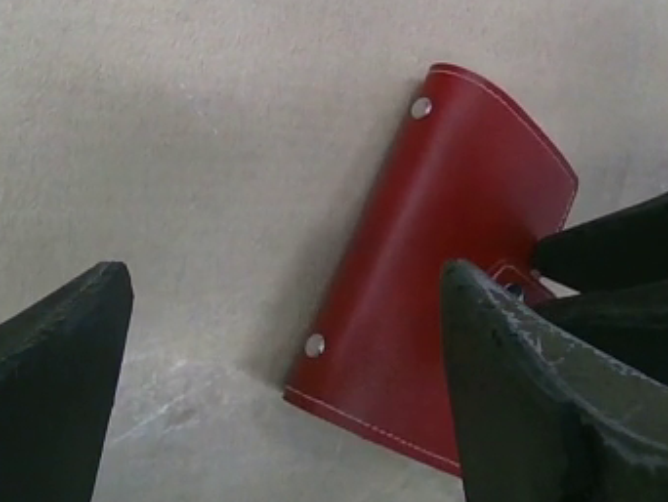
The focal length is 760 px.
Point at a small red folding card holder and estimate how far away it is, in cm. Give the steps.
Location: (473, 184)
Edge pixels: (372, 441), (521, 109)
Apparent size = √((521 − 372)² + (441 − 109)²) = 364 px
Real size ≈ 10.4 cm
Distance = focal length × real size ÷ apparent size = 760 × 10.4 ÷ 364 = 21.7 cm
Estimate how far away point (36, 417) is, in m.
0.097
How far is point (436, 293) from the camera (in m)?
0.214
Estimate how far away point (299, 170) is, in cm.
21.4
